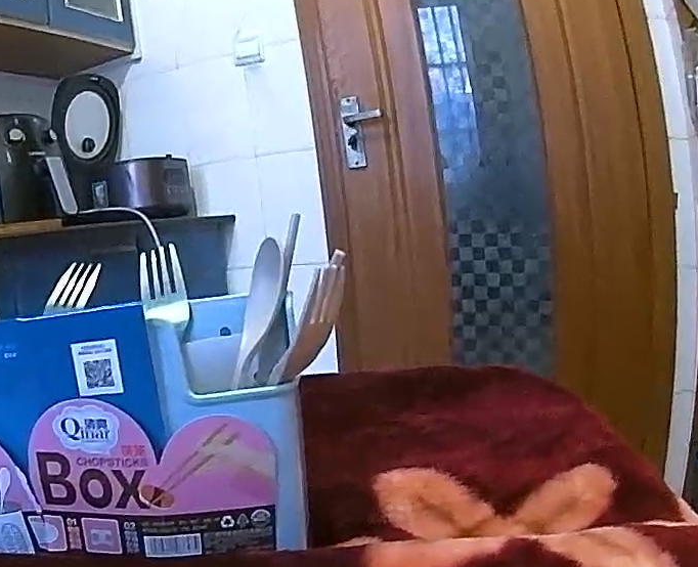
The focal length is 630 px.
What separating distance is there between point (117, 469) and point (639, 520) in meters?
0.268

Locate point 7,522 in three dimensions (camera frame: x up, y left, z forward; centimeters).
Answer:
(-11.3, 16.5, 25.6)

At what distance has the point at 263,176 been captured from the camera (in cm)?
164.9

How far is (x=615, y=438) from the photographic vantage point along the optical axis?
14.88 inches

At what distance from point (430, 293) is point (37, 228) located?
0.918 meters

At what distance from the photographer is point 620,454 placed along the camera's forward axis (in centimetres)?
35.2

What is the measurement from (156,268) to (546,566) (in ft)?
0.798

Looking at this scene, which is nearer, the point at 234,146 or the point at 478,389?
the point at 478,389

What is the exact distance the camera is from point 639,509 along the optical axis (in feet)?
0.997

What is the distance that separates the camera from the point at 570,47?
138.4cm

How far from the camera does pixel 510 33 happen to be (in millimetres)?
1420

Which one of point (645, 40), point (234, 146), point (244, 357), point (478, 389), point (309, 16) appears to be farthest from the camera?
point (234, 146)

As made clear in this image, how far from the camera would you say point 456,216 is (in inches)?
59.41

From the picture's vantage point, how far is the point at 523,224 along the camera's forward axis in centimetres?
147.3

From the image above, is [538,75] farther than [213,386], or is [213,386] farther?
[538,75]

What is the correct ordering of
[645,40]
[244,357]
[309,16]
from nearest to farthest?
[244,357] → [645,40] → [309,16]

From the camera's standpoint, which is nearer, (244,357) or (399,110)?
(244,357)

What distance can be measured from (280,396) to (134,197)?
4.370ft

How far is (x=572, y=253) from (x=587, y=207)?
0.117 meters

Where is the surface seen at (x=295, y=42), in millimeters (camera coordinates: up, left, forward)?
(641, 108, 1578)

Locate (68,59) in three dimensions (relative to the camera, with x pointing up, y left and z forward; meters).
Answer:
(0.681, 0.746, 1.601)

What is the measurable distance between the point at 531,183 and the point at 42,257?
3.551 ft

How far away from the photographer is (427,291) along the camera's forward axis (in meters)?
1.543
